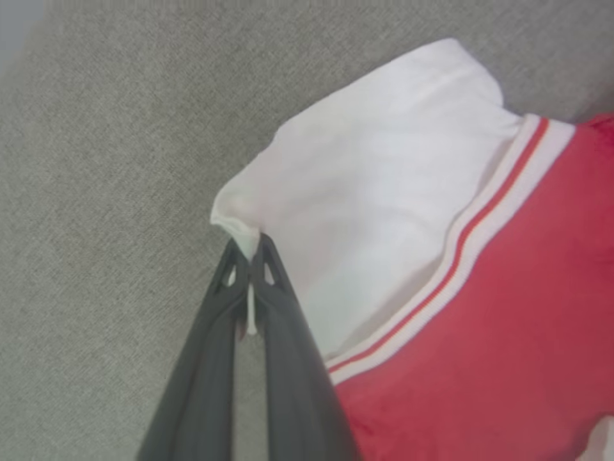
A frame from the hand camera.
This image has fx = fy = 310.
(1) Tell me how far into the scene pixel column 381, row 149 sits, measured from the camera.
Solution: 13 centimetres
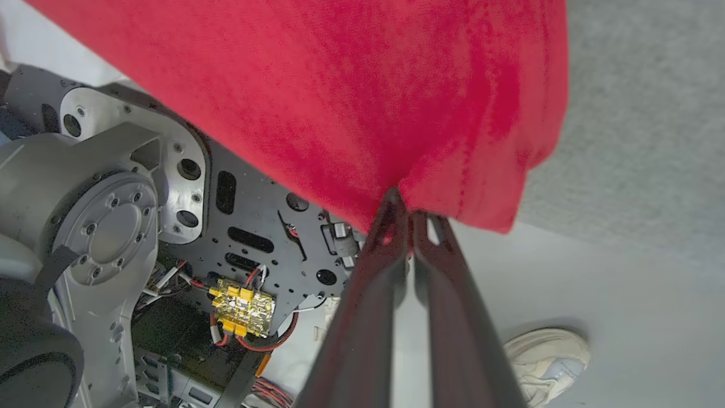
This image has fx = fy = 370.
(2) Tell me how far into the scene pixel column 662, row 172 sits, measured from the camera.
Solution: 11 centimetres
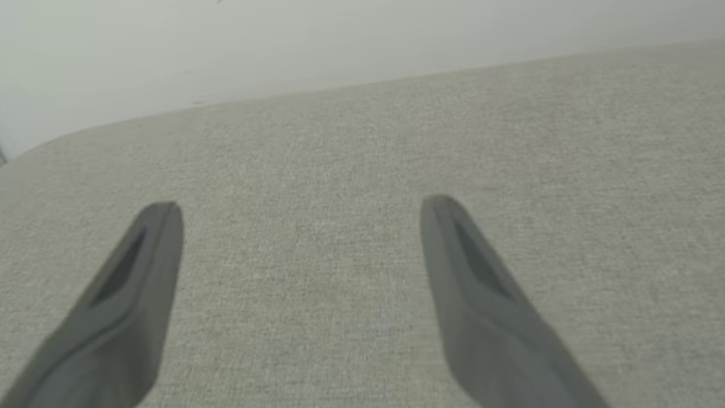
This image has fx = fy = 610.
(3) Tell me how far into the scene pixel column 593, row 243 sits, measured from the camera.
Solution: 26 centimetres
